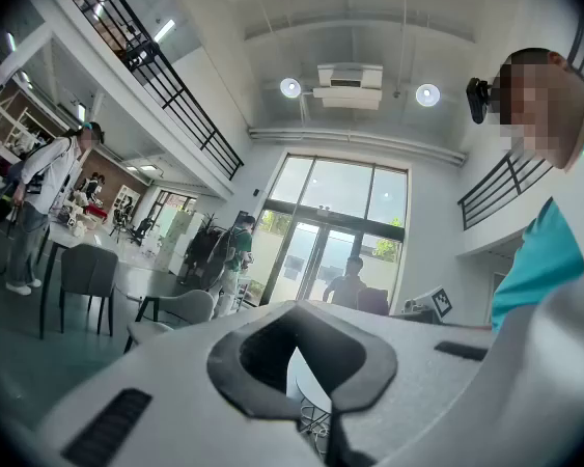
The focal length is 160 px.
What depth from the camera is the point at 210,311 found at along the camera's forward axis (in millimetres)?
1043

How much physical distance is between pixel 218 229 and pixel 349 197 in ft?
11.121

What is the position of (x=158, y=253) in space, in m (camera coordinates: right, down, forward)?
(-3.853, 0.635, 3.736)

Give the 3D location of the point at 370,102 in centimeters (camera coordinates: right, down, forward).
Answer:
(187.5, -308.8, 276.9)

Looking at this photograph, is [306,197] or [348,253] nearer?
[348,253]

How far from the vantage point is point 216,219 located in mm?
3844

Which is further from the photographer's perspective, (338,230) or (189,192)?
(189,192)

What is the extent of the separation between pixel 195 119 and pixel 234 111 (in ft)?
4.786

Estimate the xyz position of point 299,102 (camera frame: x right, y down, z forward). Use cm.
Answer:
(20.6, -379.8, 369.0)

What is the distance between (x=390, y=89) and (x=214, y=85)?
14.454 feet

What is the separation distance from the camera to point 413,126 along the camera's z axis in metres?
3.159

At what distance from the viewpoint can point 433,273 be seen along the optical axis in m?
2.414

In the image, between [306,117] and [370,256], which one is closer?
[370,256]

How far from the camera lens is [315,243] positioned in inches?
142.73

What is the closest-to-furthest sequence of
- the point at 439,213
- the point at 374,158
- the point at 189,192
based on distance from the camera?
the point at 439,213 < the point at 374,158 < the point at 189,192

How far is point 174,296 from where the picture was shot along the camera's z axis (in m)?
2.260

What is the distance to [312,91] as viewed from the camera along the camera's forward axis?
3.043 meters

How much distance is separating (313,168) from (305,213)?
147.1cm

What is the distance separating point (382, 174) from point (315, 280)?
3.239 meters

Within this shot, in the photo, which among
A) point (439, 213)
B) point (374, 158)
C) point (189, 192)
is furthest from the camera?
point (189, 192)

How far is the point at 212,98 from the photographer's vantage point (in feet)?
9.510

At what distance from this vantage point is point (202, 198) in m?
4.598

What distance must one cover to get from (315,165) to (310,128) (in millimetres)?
1089
